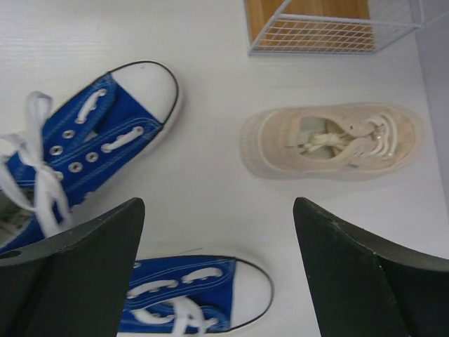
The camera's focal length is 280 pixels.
Q1. Hooking the beige shoe at x=356, y=142 and towing it rightward across the picture would take it which way, away from the centre or toward the centre?
A1. Away from the centre.

Q2. To get the blue shoe at x=71, y=150 more centred, should the arm rotate the camera a bit right?
A2. No.

Q3. Starting above the blue shoe at x=71, y=150, does the gripper need to move left in the image to reach the beige shoe at x=356, y=142?
A3. No.

